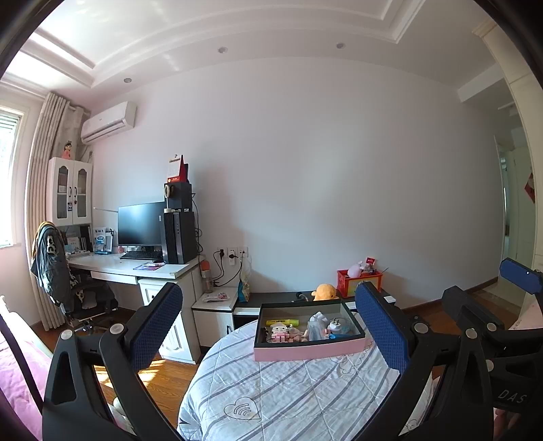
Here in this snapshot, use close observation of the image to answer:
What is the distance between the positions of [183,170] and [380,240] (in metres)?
1.706

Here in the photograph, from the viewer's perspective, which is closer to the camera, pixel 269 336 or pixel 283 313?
pixel 269 336

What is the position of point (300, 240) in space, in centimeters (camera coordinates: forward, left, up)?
(164.6, -26.6, -13.0)

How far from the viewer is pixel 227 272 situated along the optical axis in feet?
5.464

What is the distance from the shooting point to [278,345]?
0.436 meters

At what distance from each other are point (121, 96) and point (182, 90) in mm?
926

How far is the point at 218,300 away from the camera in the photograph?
55.46 inches

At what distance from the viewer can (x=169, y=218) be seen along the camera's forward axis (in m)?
1.338

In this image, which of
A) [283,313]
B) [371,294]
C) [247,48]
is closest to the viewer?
[371,294]

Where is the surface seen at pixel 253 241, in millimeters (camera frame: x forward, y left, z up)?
(1666, 112, -142)

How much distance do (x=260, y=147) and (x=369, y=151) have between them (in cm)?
94.0

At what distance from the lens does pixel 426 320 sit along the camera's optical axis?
139.9 cm

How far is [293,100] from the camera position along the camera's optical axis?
1608 millimetres

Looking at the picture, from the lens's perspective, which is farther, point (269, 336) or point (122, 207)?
point (122, 207)

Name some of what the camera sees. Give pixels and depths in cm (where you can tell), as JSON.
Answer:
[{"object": "white desk", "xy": [136, 268], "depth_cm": 123.2}, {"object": "red box", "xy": [354, 282]}, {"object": "black computer tower", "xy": [180, 237], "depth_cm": 135.2}, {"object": "monitor", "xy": [141, 224], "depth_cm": 154.7}, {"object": "air conditioner", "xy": [109, 122], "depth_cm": 153.5}, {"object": "orange plush toy", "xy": [325, 292], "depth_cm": 136.0}]

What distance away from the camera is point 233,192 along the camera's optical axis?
1.660m

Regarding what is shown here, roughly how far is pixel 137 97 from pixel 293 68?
1.705 m

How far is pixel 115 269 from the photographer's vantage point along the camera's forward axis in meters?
1.181
